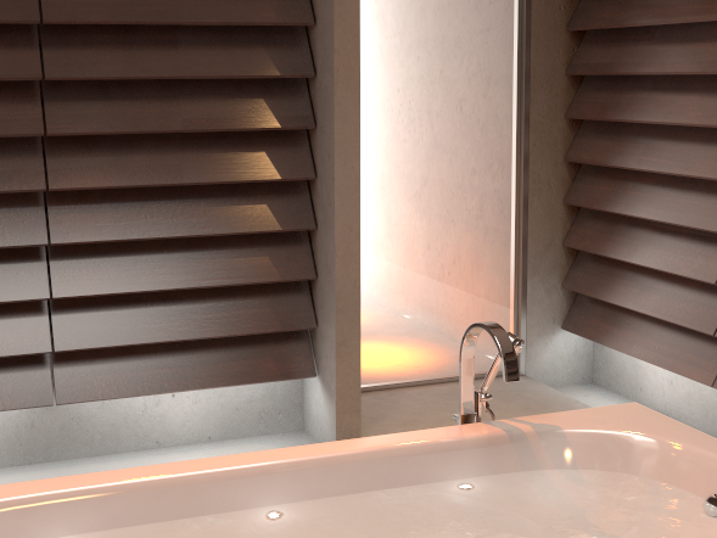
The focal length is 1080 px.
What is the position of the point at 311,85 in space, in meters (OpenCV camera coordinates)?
(-0.18, -0.69, 4.00)

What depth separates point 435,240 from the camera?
4647mm

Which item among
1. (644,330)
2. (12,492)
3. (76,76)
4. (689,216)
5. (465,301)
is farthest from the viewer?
(465,301)

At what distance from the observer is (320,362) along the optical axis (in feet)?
13.5

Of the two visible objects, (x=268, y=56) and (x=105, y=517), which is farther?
(x=268, y=56)

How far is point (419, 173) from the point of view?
4565 millimetres

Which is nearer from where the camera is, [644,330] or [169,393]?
[169,393]

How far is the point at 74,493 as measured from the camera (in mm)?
2218

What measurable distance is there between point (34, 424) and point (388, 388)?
1.51 metres

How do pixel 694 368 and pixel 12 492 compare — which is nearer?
pixel 12 492

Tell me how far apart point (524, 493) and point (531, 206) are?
248 cm

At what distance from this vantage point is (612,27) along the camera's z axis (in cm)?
440

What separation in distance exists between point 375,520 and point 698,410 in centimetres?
247

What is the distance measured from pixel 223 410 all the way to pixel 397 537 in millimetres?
2081

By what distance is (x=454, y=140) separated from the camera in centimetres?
460

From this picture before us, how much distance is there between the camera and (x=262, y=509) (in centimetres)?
234

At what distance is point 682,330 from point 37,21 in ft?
8.75

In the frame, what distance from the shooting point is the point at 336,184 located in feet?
12.6

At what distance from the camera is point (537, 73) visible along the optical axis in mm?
4671

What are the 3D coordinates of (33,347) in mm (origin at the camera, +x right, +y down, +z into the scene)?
(-1126, 272, 3710)

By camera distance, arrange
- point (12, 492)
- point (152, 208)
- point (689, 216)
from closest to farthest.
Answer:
point (12, 492), point (152, 208), point (689, 216)

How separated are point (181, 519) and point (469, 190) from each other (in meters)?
2.68

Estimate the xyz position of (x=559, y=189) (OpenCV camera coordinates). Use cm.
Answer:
(88, -35, 481)
